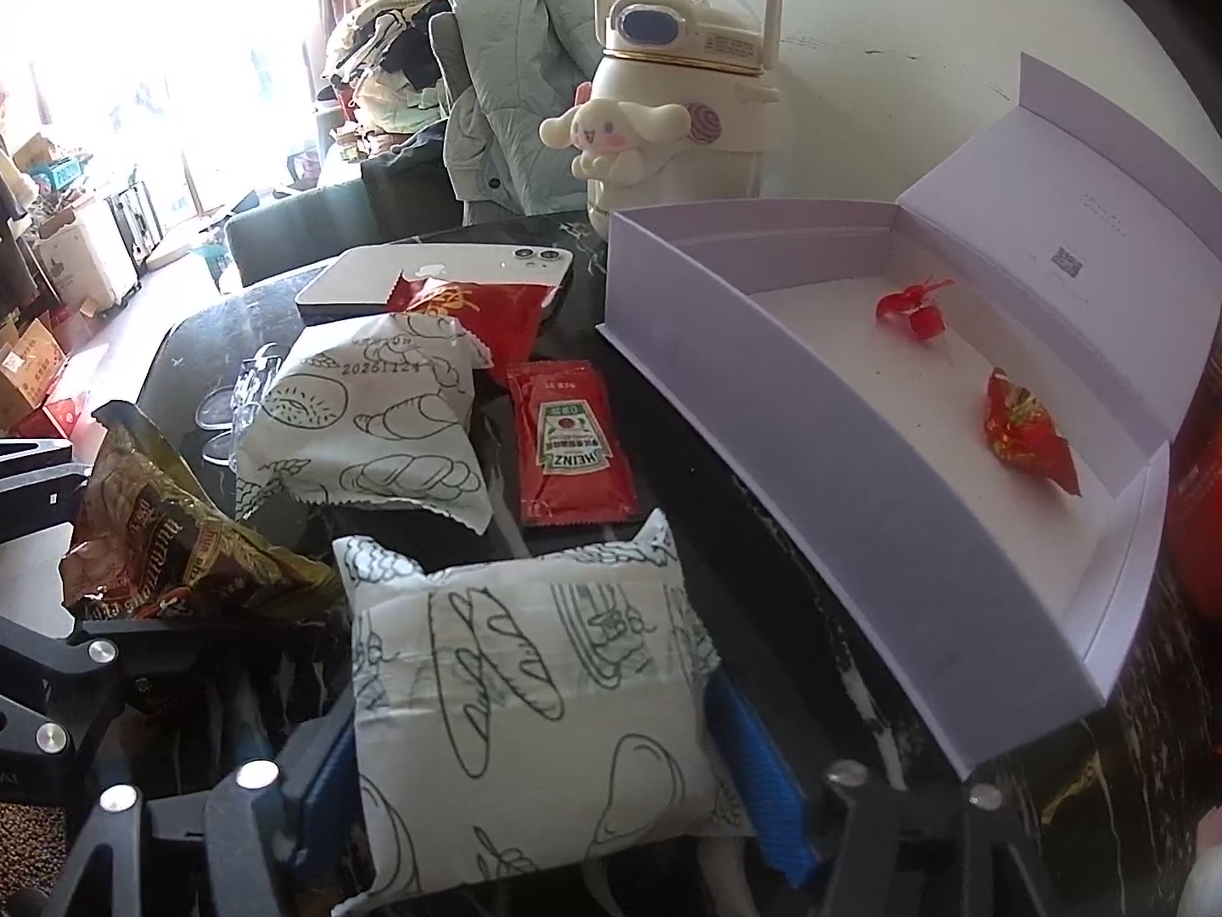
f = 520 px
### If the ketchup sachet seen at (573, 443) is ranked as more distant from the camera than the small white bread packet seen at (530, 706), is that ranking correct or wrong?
Correct.

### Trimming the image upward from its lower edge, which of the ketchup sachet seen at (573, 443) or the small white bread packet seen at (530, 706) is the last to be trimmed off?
The ketchup sachet.

